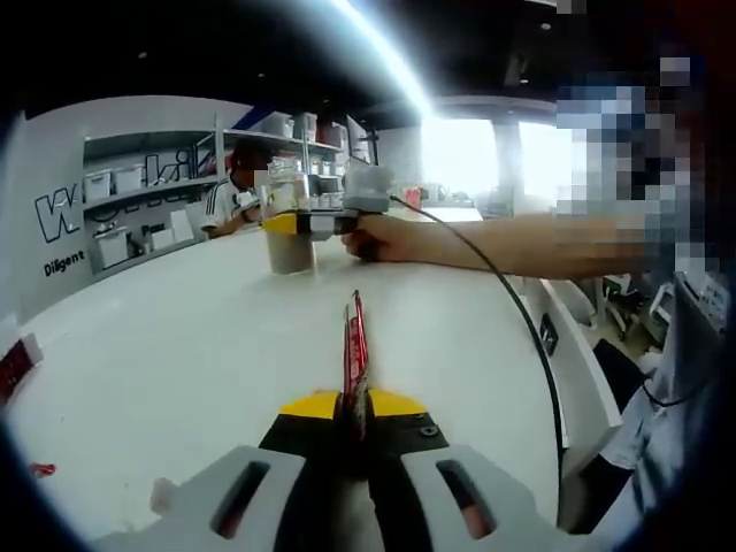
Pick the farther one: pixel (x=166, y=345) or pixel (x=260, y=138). pixel (x=260, y=138)
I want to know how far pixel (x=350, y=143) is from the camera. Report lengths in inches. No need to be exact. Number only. 69
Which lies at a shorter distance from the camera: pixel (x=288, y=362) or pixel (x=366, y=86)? pixel (x=288, y=362)
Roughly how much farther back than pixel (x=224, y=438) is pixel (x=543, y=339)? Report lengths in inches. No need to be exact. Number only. 6
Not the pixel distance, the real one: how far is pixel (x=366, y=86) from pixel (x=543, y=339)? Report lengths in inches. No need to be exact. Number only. 168
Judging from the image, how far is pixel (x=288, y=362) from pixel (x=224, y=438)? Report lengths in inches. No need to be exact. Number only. 3
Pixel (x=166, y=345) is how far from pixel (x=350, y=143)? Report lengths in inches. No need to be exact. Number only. 77
